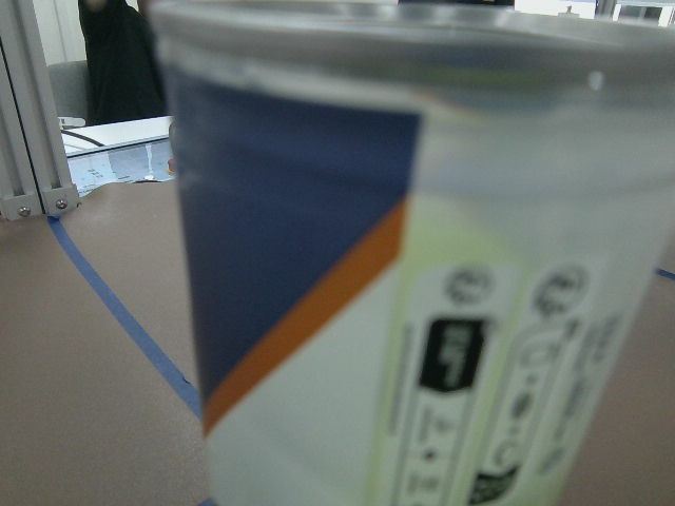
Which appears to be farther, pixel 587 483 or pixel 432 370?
pixel 587 483

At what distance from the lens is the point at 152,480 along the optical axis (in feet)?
0.780

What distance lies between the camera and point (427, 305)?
0.178 metres

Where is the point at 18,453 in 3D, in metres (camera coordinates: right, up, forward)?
(-0.162, -0.101, 0.247)

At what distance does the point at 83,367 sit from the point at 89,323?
47 millimetres

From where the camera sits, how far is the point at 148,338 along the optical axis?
1.081ft

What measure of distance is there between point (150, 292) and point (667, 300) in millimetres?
414

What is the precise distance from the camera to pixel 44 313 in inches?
13.70

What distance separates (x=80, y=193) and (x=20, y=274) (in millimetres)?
156

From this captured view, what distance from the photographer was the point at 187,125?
289 mm

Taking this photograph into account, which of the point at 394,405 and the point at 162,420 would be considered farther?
the point at 162,420

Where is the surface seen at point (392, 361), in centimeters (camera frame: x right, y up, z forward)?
(2.0, -3.9, 17.8)

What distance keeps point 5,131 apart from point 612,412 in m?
0.517

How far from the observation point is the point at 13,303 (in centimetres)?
35.7

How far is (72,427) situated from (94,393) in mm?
25

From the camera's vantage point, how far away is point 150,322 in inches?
13.58

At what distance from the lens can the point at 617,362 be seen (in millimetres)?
328

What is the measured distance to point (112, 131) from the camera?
3.472 ft

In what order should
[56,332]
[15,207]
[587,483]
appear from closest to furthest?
[587,483] < [56,332] < [15,207]

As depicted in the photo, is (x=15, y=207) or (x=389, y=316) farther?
(x=15, y=207)

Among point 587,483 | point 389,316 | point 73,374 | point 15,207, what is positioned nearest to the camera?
point 389,316

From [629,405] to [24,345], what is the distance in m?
0.382

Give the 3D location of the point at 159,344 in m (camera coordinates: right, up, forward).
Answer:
(-0.118, -0.059, 0.325)
